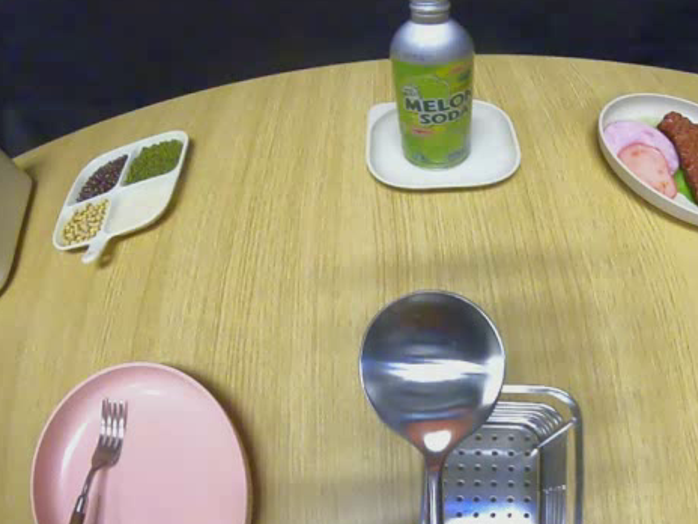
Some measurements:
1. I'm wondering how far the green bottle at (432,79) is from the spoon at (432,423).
about 30.0 cm
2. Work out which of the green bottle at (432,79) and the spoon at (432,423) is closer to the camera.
the spoon
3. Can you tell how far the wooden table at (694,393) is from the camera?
about 27.6 cm
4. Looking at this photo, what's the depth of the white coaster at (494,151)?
about 44.5 cm
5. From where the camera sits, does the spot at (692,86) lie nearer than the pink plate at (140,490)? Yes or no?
no
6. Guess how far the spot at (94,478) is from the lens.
about 31.6 cm
